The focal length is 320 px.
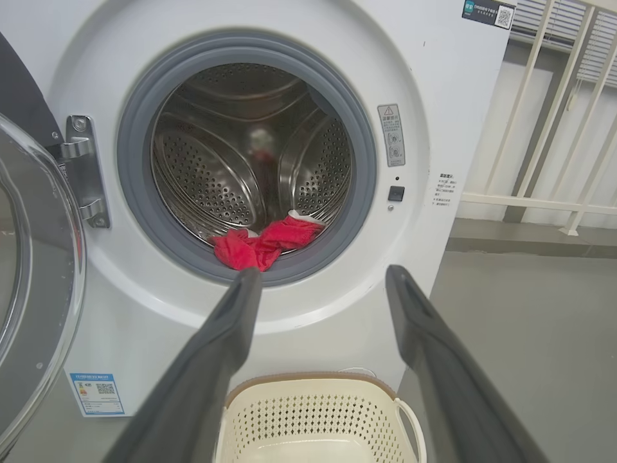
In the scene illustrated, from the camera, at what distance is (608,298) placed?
3.841 ft

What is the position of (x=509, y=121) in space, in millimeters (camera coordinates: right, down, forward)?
(922, -505, 1396)

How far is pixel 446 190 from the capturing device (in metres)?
0.454

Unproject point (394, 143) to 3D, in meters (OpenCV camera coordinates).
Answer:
(0.121, -0.122, 0.439)

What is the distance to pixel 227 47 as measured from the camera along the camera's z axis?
372 mm

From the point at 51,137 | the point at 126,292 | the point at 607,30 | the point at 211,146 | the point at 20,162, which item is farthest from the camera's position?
the point at 607,30

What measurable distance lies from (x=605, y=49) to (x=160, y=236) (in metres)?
1.900

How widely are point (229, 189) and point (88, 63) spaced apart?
466 mm

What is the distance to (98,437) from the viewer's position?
1.833 ft

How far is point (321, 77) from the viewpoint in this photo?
394 mm

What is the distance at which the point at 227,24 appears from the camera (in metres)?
0.365

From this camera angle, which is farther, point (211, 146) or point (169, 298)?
point (211, 146)

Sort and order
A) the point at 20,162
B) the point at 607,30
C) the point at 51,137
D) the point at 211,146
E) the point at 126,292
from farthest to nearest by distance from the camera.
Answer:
the point at 607,30
the point at 211,146
the point at 126,292
the point at 51,137
the point at 20,162

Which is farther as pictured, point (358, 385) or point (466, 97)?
point (358, 385)

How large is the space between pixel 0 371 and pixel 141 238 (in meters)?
0.216

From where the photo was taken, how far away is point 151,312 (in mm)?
482

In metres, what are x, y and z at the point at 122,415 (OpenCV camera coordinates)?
(-0.345, 0.341, 0.566)

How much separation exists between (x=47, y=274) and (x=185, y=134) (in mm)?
545

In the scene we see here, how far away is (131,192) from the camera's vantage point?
42.6 cm

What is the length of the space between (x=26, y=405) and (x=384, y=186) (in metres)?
0.467

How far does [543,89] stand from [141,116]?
1761 mm

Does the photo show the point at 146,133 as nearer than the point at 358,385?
Yes

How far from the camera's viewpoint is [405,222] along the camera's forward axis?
48.7cm
